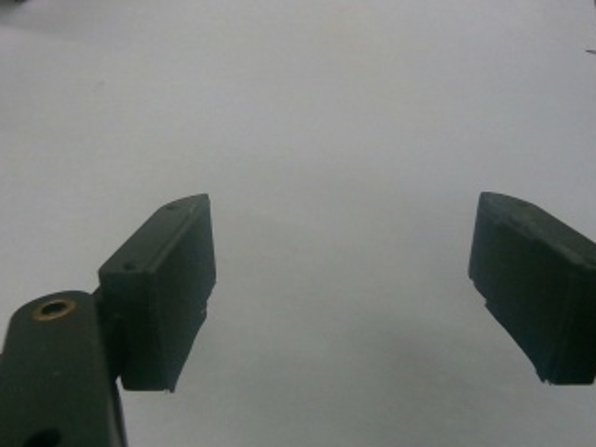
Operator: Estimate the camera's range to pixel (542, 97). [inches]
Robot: Pixel (542, 97) appears at a camera distance of 8 in.
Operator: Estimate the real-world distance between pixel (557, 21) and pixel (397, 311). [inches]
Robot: The estimated distance from pixel (397, 311) to pixel (557, 21) is 8 in.
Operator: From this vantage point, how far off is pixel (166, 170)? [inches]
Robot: The range from the camera to pixel (166, 170) is 7 in.
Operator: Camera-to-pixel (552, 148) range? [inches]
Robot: The z-distance from the camera to pixel (552, 148) is 7 in.
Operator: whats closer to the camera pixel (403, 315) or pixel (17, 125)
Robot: Looking at pixel (403, 315) and pixel (17, 125), the camera sits closer to pixel (403, 315).
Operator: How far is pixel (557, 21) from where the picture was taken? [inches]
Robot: Seen from the camera, pixel (557, 21) lies at a depth of 9 in.
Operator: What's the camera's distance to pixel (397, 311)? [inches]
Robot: In this image, the depth of pixel (397, 311) is roughly 5 in.
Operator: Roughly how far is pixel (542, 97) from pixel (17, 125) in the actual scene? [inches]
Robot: Pixel (17, 125) lies at a distance from pixel (542, 97) of about 10 in.
